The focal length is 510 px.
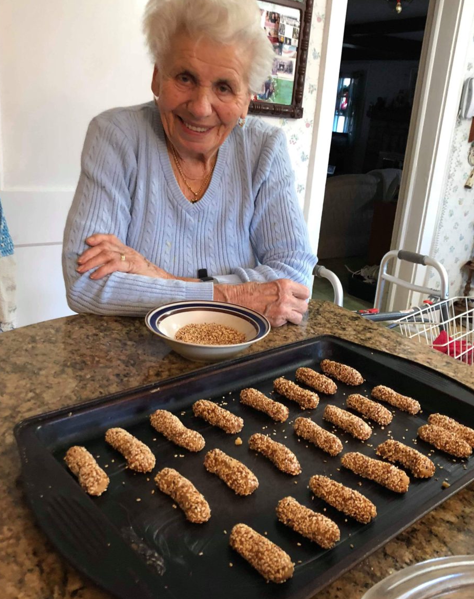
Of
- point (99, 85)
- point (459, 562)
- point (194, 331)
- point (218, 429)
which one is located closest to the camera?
point (459, 562)

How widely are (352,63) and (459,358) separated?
8952 millimetres

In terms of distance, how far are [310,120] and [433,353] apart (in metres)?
1.79

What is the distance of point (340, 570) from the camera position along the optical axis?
52cm

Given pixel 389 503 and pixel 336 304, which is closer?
pixel 389 503

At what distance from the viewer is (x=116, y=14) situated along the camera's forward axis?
1.88 m

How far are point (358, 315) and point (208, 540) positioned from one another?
888 millimetres

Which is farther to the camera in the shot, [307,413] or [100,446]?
[307,413]

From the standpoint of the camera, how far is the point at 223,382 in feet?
2.96

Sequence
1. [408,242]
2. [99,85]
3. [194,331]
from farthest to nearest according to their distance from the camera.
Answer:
[408,242] > [99,85] > [194,331]

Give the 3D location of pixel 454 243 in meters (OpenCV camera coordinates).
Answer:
(1.63, -0.42, 3.81)

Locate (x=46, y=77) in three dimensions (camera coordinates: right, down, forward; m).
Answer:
(-0.66, -0.77, 1.79)

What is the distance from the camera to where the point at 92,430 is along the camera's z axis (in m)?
0.75

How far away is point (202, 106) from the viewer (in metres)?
1.26

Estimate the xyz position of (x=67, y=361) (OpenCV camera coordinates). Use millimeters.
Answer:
(-326, 120, 976)

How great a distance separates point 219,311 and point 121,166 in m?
0.49

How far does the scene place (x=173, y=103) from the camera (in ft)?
4.25

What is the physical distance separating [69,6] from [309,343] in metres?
1.50

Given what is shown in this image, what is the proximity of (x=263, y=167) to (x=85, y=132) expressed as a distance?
866 mm

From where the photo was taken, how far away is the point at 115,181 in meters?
1.32

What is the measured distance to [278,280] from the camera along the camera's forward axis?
1252 mm

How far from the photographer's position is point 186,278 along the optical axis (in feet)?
4.55

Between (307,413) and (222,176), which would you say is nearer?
(307,413)
